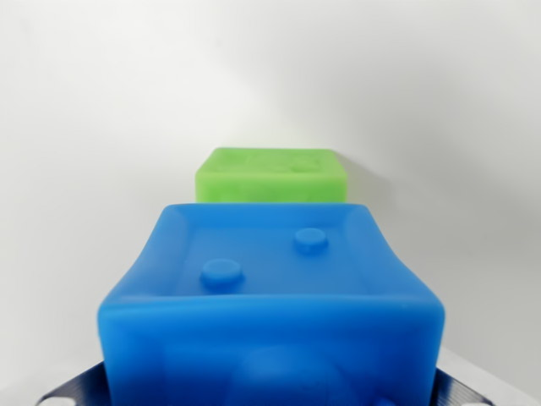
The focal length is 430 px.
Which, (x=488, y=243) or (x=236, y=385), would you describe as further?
(x=488, y=243)

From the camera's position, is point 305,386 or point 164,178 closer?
point 305,386

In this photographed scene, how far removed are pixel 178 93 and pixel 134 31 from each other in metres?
0.031

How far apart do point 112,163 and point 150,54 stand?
2.07 inches

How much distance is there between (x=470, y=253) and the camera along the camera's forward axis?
21.1cm

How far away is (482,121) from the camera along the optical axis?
193mm

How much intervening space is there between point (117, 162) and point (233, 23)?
0.082 meters

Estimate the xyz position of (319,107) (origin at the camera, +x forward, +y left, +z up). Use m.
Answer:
(0.192, -0.019, 0.043)

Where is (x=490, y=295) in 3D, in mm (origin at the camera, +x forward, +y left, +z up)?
(218, -108, -46)

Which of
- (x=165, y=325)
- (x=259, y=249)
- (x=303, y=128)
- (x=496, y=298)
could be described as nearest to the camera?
(x=165, y=325)

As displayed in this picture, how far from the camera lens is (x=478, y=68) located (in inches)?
7.36

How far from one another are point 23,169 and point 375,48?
6.66 inches

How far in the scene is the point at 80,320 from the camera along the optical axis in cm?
22.3

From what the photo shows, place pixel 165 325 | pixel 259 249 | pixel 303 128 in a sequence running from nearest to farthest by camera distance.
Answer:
pixel 165 325 < pixel 259 249 < pixel 303 128

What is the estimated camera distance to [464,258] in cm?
21.2

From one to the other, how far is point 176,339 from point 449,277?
0.177 m

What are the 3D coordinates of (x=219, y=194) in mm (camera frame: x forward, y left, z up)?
(150, 20, 3)

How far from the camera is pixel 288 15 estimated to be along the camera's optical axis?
7.15 inches

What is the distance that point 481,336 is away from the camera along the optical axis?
0.736 feet

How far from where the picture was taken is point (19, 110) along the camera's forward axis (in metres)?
0.193

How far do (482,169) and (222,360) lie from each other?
0.169 meters

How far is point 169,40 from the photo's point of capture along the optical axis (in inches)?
7.27

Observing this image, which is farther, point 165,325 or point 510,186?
point 510,186
